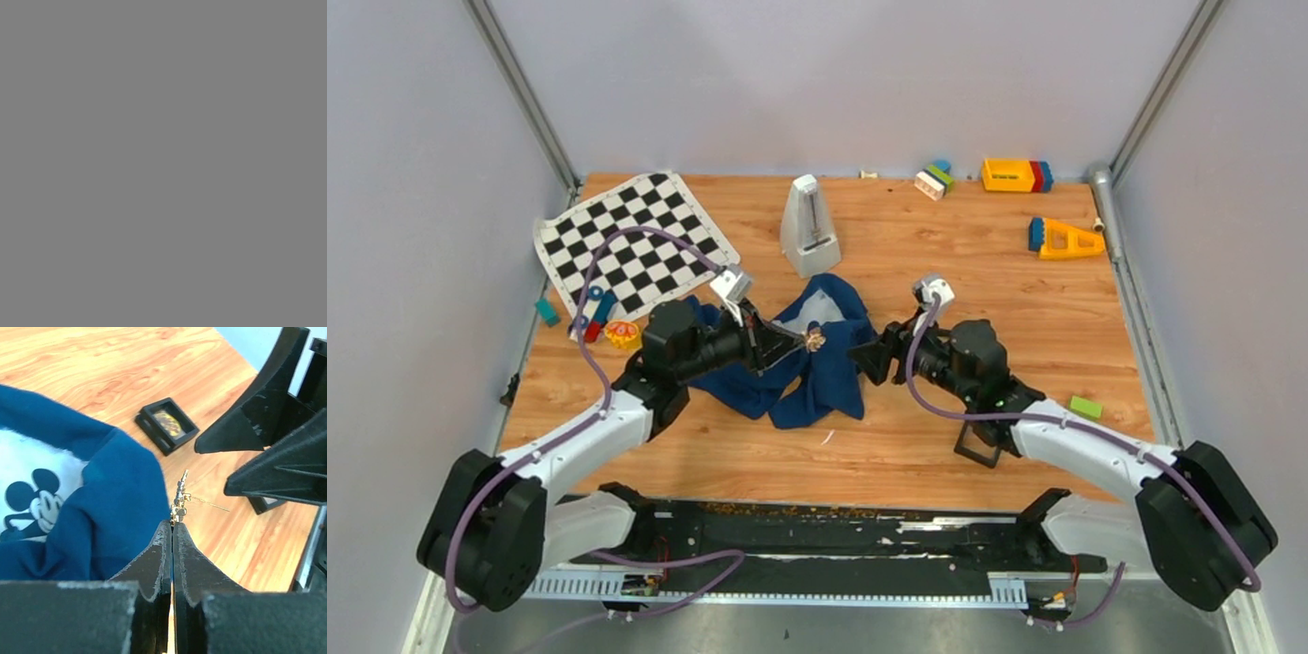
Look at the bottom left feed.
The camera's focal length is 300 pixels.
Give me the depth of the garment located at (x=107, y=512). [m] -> 0.210 metres
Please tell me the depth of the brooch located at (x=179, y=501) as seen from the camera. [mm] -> 146 millimetres
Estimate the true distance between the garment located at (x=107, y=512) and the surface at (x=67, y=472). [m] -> 0.105 metres
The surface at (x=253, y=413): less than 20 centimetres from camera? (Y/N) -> N
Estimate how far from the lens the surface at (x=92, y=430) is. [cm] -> 28.0 centimetres
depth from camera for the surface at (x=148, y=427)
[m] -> 0.404 metres
